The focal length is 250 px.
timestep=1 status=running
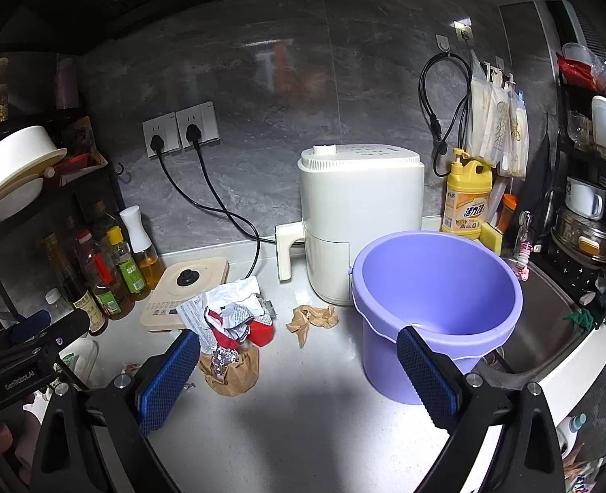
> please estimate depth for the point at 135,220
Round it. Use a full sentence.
The point at 135,220 appears at a camera distance of 0.47 m.
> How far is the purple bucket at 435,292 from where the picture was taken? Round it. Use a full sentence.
In this image, the depth of the purple bucket at 435,292 is roughly 0.33 m.
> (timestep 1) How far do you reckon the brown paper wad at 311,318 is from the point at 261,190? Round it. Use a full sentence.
The distance of the brown paper wad at 311,318 from the point at 261,190 is about 0.30 m.
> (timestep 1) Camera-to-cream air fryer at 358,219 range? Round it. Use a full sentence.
Looking through the camera, the cream air fryer at 358,219 is about 0.35 m away.
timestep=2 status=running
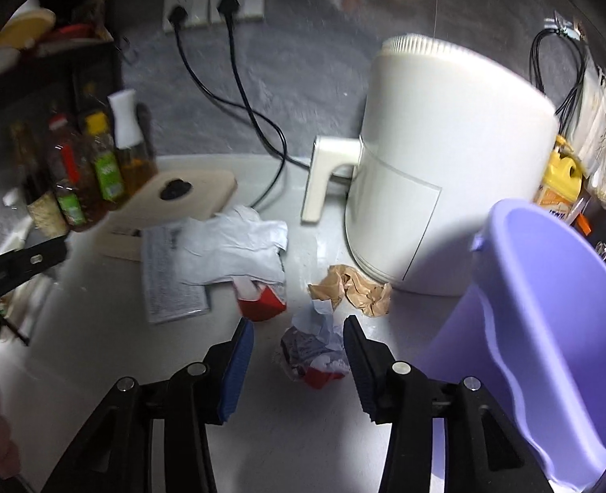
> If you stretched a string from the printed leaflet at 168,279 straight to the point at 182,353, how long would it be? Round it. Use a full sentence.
Between the printed leaflet at 168,279 and the point at 182,353, the distance is 0.07 m.
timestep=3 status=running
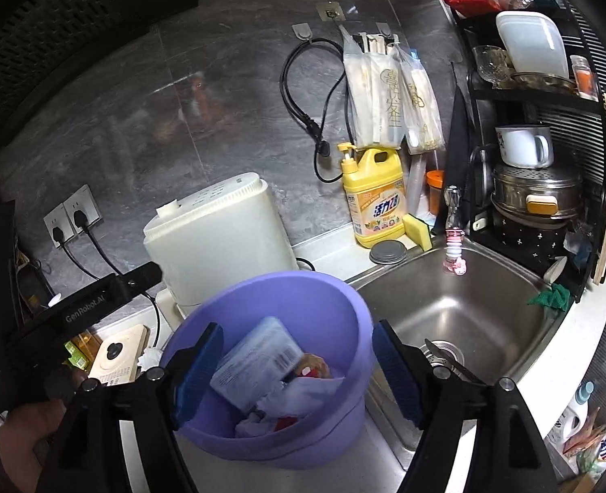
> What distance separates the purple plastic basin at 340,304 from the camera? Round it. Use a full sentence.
From the viewpoint of this photo, the purple plastic basin at 340,304 is 0.22 m away.
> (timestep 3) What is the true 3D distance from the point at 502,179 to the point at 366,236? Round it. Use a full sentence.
Measured point to point, the point at 502,179 and the point at 366,236 are 0.34 m apart.
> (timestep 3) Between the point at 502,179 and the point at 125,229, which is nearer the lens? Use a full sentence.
Between the point at 502,179 and the point at 125,229, the nearer to the camera turns out to be the point at 502,179.
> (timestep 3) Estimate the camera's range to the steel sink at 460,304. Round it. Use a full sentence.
The steel sink at 460,304 sits 0.49 m from the camera.
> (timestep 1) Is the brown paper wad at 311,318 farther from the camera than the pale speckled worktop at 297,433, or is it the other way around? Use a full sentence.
Of the pair the brown paper wad at 311,318 and the pale speckled worktop at 297,433, the one farther out is the brown paper wad.
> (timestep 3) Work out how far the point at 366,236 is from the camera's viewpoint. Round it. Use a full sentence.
Along the camera's viewing axis, the point at 366,236 is 0.55 m out.
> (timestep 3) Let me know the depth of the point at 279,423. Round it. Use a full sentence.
The point at 279,423 lies at roughly 0.19 m from the camera.
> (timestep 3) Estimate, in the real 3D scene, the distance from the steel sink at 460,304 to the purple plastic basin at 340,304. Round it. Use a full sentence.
The segment joining the steel sink at 460,304 and the purple plastic basin at 340,304 has a length of 0.43 m.
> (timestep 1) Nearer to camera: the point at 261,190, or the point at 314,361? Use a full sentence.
The nearer to the camera, of the point at 261,190 and the point at 314,361, is the point at 314,361.
